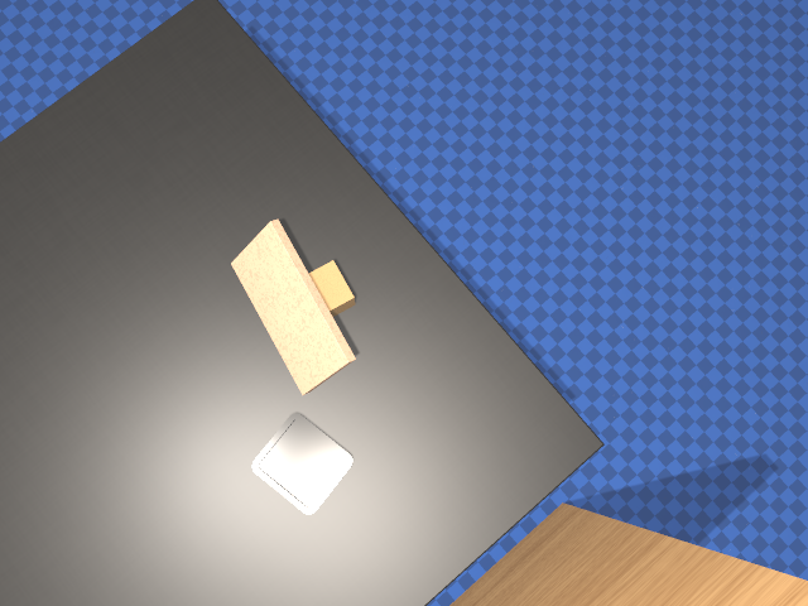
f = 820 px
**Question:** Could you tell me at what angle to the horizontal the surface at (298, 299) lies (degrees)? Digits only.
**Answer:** 50

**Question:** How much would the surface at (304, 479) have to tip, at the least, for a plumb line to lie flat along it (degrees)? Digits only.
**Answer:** 90

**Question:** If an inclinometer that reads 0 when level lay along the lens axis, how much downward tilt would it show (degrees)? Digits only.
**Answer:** 80

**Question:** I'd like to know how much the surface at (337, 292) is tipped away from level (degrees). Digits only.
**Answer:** 0

